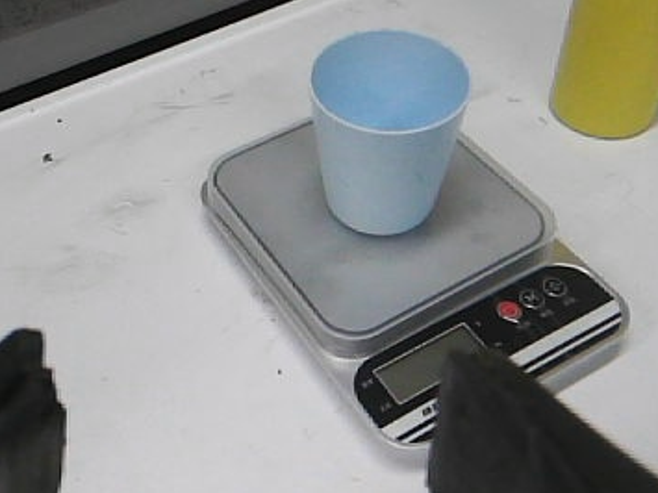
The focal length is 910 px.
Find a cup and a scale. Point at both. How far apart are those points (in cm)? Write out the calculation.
Cup: at (388, 88), depth ≈ 46.0 cm
Scale: at (380, 304), depth ≈ 43.4 cm
Offset in the image plane ≈ 10.7 cm
Depth offset = 46.0 − 43.4 = 2.6 cm
Straight-line distance = √(offset in the image plane² + depth offset²) = √(10.7² + 2.6²) = 11.0 cm
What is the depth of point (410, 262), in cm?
45.1
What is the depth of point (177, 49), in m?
0.645
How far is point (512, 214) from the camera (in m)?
0.472
